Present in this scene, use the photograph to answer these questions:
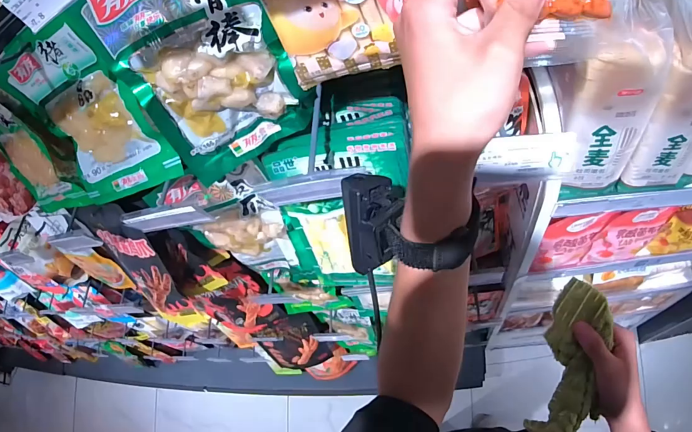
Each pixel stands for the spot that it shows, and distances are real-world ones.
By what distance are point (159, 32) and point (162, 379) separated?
1.88 metres

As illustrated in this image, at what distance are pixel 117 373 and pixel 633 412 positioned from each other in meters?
2.21

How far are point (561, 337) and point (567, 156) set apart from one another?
195 mm

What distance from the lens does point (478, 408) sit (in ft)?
4.68

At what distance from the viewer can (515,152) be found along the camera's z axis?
0.935 ft

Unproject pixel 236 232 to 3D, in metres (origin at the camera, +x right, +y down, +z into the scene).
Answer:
(-0.158, 0.022, 0.545)

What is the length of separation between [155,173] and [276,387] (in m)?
1.36

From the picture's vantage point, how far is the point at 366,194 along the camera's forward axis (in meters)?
0.27

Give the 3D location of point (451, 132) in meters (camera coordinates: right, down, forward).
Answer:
(0.054, -0.044, 0.191)

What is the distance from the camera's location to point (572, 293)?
1.163 ft

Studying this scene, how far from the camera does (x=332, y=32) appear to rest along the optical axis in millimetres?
271

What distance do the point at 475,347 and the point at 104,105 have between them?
4.477 ft

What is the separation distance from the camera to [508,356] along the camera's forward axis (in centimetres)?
151.5

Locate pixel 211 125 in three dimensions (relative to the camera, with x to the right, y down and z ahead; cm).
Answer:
(-13.6, -9.5, 36.9)

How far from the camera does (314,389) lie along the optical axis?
1.45 meters

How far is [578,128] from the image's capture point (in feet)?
1.23

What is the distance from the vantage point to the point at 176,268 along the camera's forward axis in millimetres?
599

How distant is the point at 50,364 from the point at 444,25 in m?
2.73
